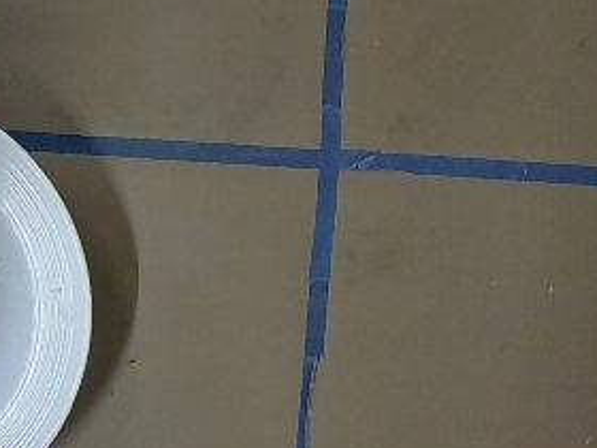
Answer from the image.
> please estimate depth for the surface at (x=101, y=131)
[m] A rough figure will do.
0.50 metres.
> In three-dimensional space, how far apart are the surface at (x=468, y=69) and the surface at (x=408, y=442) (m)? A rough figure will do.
0.20 metres.
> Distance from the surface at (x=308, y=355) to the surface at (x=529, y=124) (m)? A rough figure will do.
0.16 metres.
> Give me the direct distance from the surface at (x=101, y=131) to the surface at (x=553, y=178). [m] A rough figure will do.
0.23 metres.
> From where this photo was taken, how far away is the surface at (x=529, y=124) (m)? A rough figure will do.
0.50 metres.
